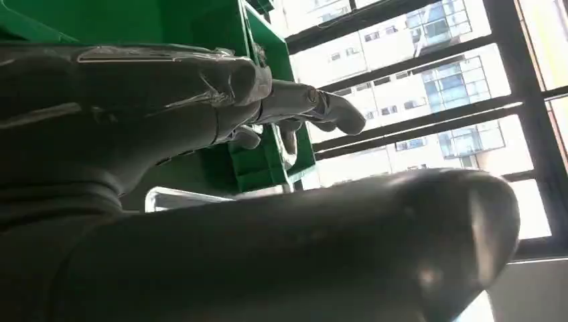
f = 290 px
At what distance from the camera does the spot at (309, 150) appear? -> Roughly 0.702 meters.
